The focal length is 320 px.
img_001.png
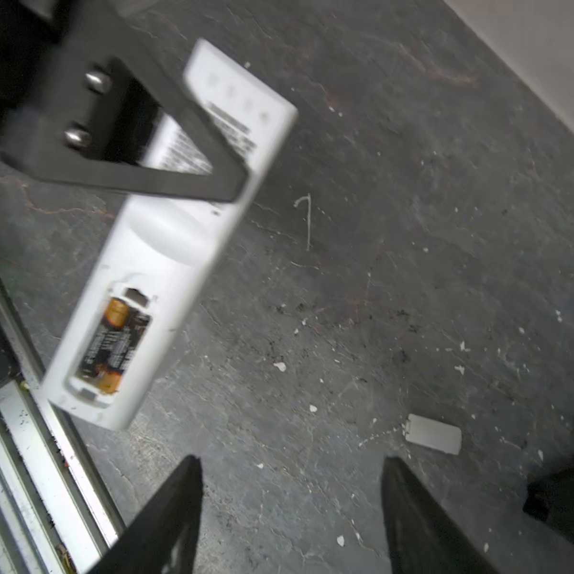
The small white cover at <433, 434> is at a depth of 32.8 cm.
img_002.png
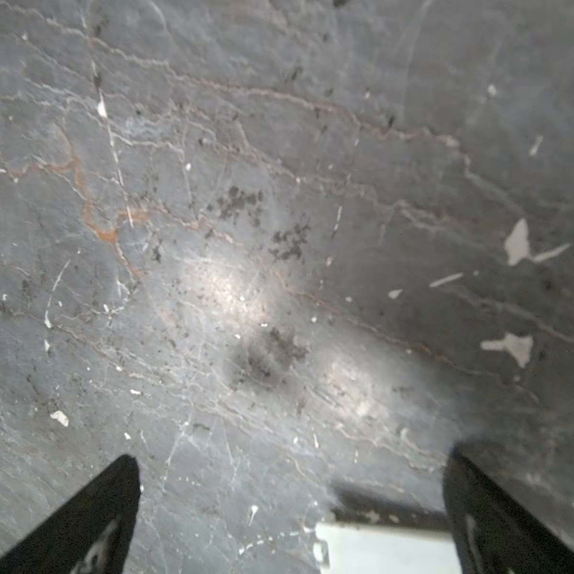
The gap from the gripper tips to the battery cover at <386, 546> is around 4.6 cm.
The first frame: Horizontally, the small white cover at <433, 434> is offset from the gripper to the right.
